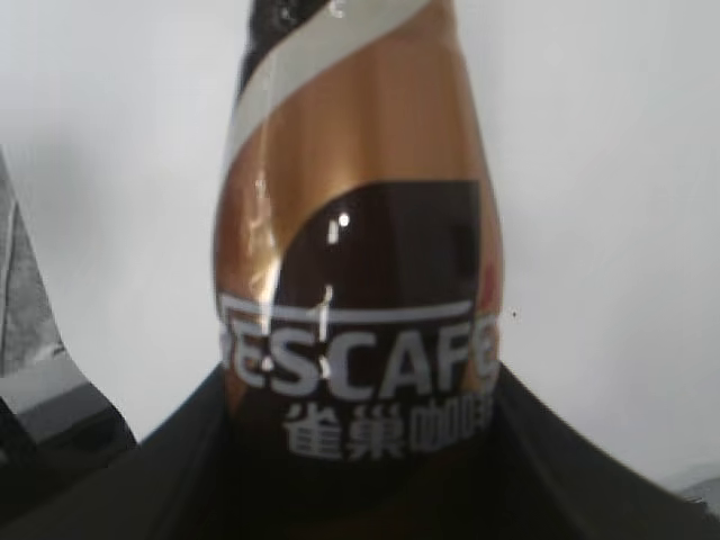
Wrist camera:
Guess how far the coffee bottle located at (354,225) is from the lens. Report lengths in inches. 3.2
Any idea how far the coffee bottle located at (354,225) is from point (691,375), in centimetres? 16.1
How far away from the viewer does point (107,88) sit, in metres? 0.268
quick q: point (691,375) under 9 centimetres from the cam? no
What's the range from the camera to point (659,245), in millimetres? 189
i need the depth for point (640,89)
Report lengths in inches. 7.5
